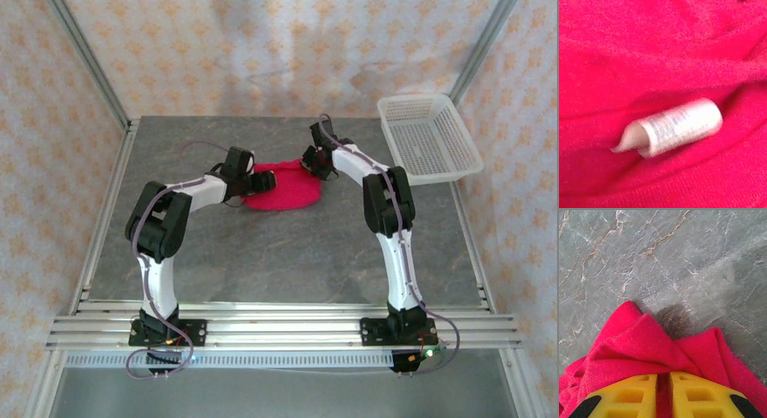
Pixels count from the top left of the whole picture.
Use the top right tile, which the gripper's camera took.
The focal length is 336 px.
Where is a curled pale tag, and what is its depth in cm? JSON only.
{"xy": [669, 127], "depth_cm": 10.8}
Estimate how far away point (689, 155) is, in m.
0.12
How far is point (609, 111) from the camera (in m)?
0.10
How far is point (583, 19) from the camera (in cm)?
11.9
